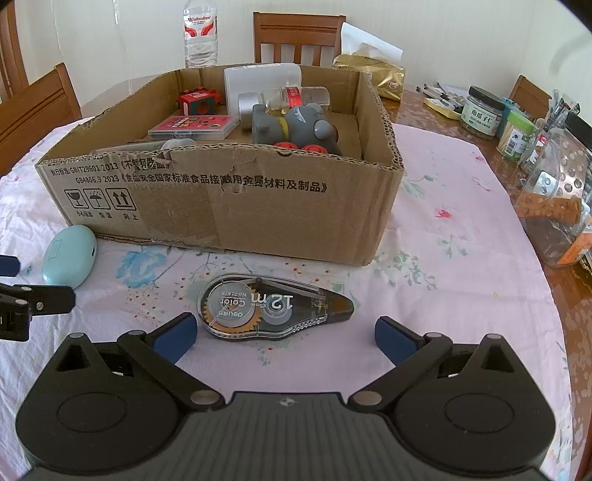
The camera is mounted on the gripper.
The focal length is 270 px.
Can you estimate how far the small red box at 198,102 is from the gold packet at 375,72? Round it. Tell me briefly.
31 cm or so.
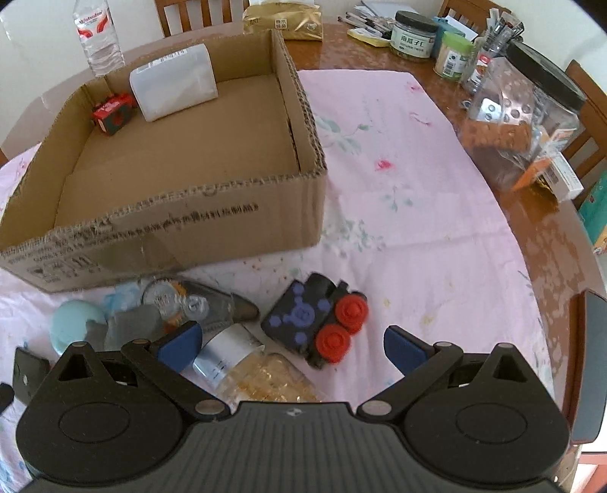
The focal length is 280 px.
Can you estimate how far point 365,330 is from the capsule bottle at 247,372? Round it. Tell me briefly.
8 cm or so.
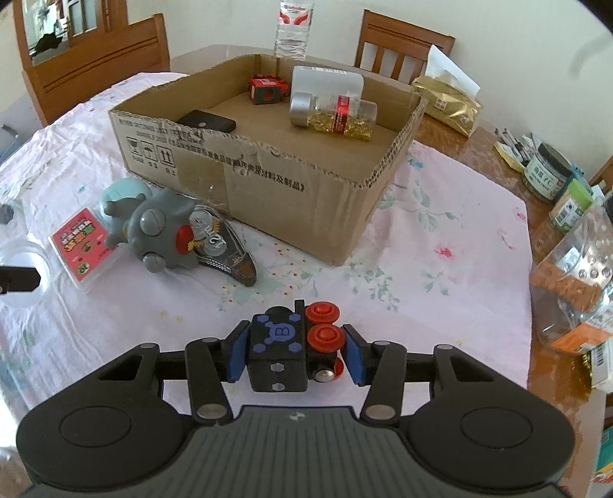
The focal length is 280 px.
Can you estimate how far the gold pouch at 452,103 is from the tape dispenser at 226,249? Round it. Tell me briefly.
44 cm or so.
